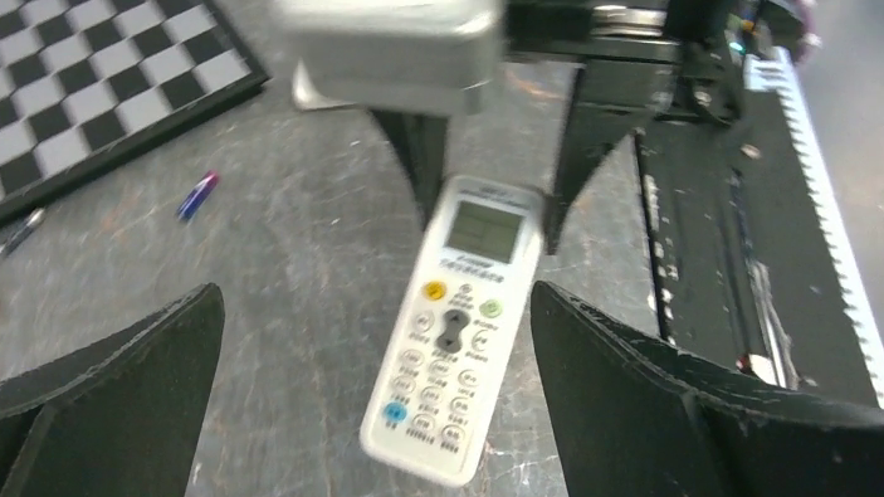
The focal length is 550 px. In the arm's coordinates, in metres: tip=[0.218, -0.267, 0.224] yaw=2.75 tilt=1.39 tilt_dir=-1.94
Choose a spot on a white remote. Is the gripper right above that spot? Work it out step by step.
White remote: at (426, 420)
Where the gripper would land: (400, 373)
Gap right in the picture ≈ 0.010 m
Gap up in the picture ≈ -0.019 m
Picture right, in the arm's axes = (cos(yaw), sin(yaw)) = (cos(2.75), sin(2.75)) = (-0.924, 0.382)
Picture up, in the arm's axes = (-sin(yaw), cos(yaw)) = (-0.382, -0.924)
Move = gap right · picture right + gap up · picture up = 0.010 · (-0.924, 0.382) + (-0.019) · (-0.382, -0.924) = (-0.002, 0.021) m
New position = tip + move = (0.218, -0.267) + (-0.002, 0.021) = (0.216, -0.246) m
Distance to move = √((-0.002)² + 0.021²) = 0.021 m
Lined up (within 0.02 m)? 0.021 ≥ 0.02, so no
